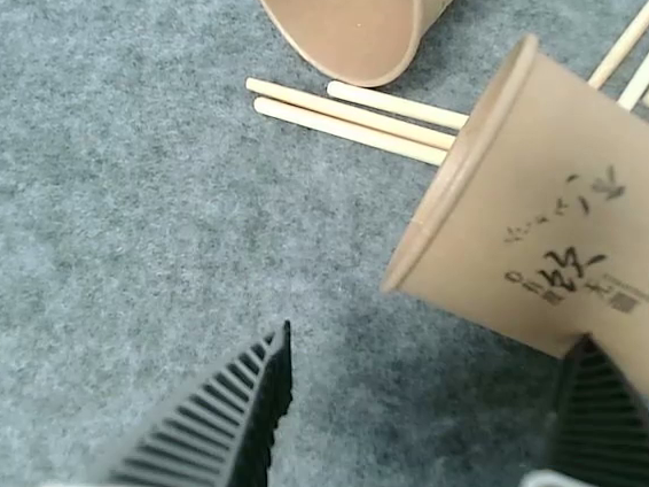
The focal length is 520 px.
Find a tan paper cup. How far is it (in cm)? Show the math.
Location: (565, 223)
Edge pixels: (541, 351), (635, 116)
Size in pixels = √((635 − 541)² + (351 − 116)²) = 253 px
True size ≈ 5.0 cm
Depth = focal length × true size / size in pixels = 520 × 5.0 / 253 = 10.3 cm
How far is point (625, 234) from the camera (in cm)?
9.3
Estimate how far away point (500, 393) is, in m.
0.148
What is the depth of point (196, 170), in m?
0.174
